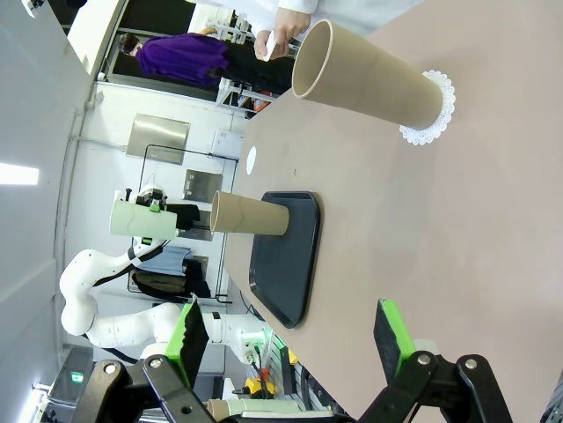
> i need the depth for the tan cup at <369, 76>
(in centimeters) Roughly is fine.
27 centimeters
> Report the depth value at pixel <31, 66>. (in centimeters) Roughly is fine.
198 centimeters
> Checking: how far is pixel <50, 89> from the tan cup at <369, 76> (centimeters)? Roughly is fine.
367 centimeters
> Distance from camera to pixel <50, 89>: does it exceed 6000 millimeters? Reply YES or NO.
NO
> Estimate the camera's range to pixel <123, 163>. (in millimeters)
3953 millimeters
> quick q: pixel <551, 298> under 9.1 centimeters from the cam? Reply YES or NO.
NO
